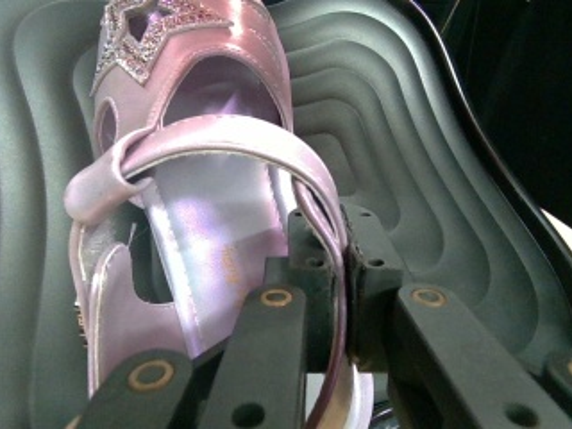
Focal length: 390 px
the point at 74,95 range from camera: 0.178 metres
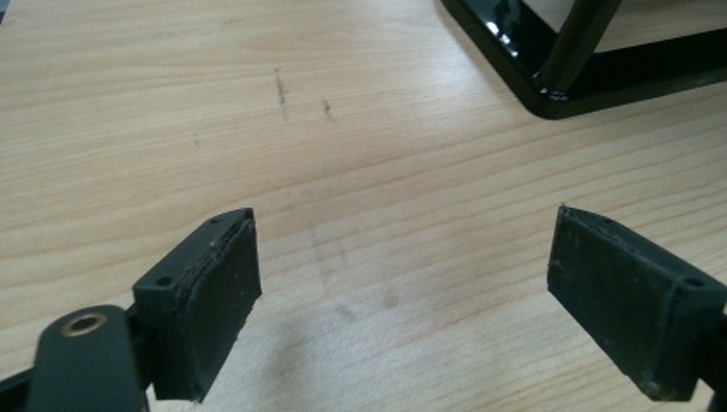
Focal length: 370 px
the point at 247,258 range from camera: 0.090 metres
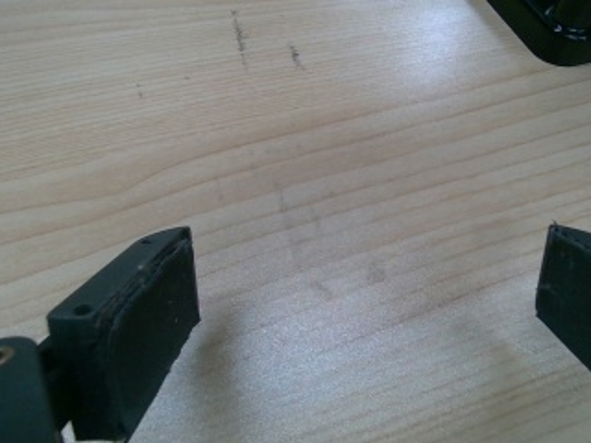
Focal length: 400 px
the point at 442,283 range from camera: 0.114 metres
